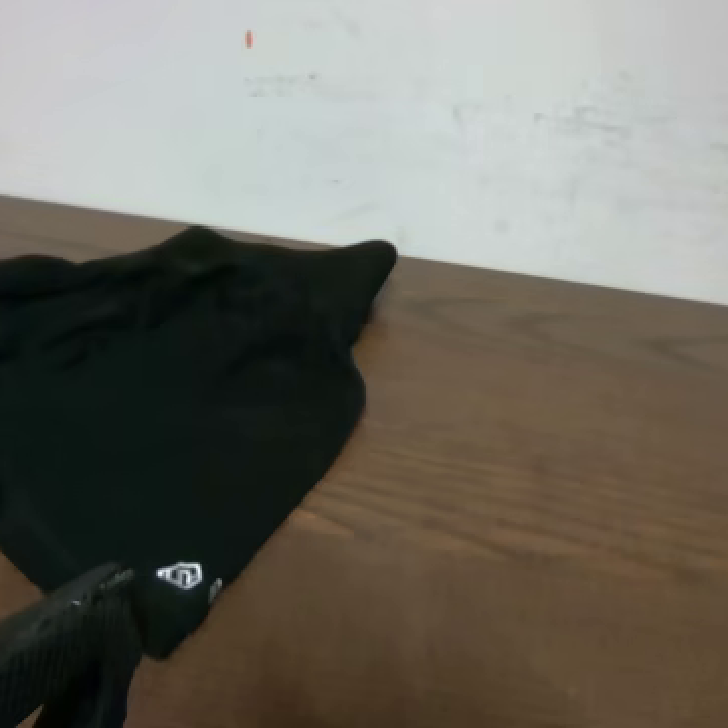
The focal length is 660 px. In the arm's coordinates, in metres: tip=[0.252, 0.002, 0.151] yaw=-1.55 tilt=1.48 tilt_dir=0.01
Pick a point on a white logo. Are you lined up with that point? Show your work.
White logo: at (183, 575)
Where the gripper would land if it went straight down: below the picture
Offset right in the picture ≈ -0.090 m
Offset up in the picture ≈ 0.124 m
Picture right, in the arm's axes = (cos(yaw), sin(yaw)) = (cos(-1.55), sin(-1.55)) = (0.021, -1.000)
Picture up, in the arm's axes = (-sin(yaw), cos(yaw)) = (1.000, 0.021)
Move = offset right × picture right + offset up × picture up = -0.090 × (0.021, -1.000) + 0.124 × (1.000, 0.021) = (0.122, 0.093) m
Target = tip + move = (0.252, 0.002) + (0.122, 0.093) = (0.374, 0.095) m
Length of the move = √(0.122² + 0.093²) = 0.153 m
Lined up (within 0.02 m)? 0.153 ≥ 0.02, so no
